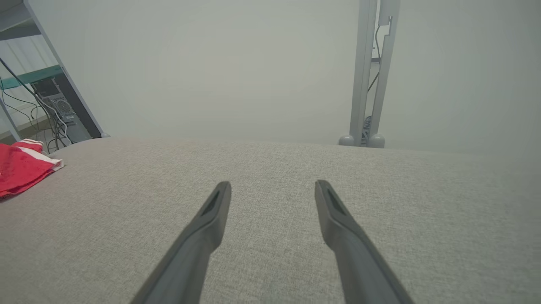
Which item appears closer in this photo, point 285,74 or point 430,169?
point 430,169

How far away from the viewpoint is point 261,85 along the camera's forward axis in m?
0.562

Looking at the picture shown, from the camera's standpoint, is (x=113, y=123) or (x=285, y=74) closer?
(x=285, y=74)

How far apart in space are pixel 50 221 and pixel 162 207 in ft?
0.440

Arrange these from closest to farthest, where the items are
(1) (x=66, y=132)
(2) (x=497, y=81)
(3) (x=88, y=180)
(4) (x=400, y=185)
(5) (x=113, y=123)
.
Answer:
(4) (x=400, y=185) → (3) (x=88, y=180) → (2) (x=497, y=81) → (5) (x=113, y=123) → (1) (x=66, y=132)

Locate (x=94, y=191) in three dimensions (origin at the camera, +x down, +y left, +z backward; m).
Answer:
(0.029, 0.228, -0.265)

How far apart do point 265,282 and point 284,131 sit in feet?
1.702

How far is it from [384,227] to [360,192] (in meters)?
0.044

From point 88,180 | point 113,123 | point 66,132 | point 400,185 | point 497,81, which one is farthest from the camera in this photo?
point 66,132

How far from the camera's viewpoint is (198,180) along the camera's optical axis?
0.253 metres

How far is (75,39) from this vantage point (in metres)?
0.654

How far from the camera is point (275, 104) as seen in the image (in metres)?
0.581

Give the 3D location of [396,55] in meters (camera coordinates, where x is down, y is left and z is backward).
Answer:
(-0.243, -0.272, -0.440)

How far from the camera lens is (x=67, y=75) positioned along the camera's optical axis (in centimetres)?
74.9

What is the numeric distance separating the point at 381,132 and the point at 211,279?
1.799ft

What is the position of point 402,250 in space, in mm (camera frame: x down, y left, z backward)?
(59, -95, -148)

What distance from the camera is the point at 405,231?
16.0 centimetres

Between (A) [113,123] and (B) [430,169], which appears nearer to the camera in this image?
(B) [430,169]

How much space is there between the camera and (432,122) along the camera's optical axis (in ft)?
1.600

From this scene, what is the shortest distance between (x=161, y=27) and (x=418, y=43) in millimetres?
629

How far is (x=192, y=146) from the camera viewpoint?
366 millimetres

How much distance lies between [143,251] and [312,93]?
0.495 metres

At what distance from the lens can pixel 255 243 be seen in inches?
6.55
